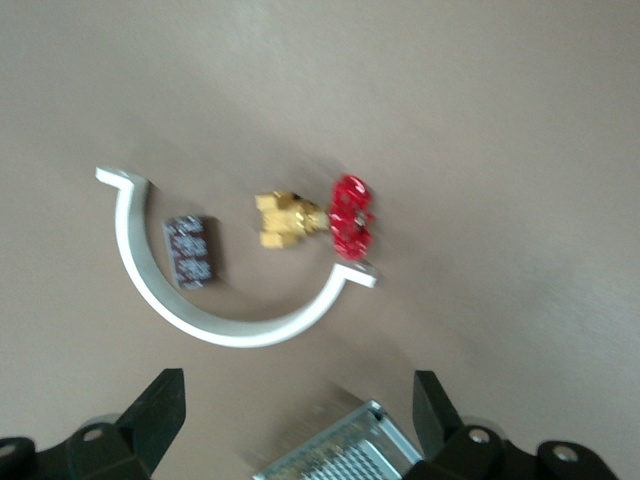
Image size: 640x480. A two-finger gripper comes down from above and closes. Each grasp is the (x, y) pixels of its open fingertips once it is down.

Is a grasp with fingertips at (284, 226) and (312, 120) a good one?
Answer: No

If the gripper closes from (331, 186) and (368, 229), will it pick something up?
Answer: No

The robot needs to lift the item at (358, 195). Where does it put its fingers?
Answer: [[317, 218], [385, 211]]

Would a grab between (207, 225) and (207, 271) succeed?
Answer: No

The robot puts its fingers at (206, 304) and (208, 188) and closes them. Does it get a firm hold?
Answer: Yes

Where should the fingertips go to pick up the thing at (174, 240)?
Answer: [[162, 239], [231, 238]]

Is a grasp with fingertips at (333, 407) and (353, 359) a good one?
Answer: No

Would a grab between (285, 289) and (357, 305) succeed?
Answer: Yes

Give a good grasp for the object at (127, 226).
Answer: [[207, 349], [225, 300]]

